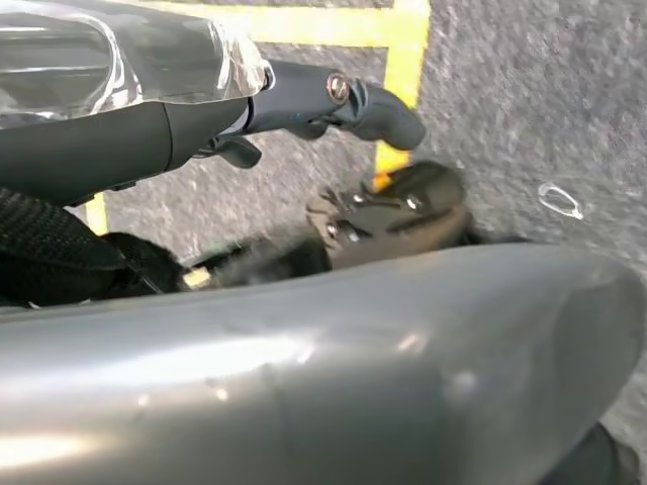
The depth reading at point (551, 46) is 36.4 cm.
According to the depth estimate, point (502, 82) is 38.3 cm from the camera.
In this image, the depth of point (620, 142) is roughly 37.2 cm.
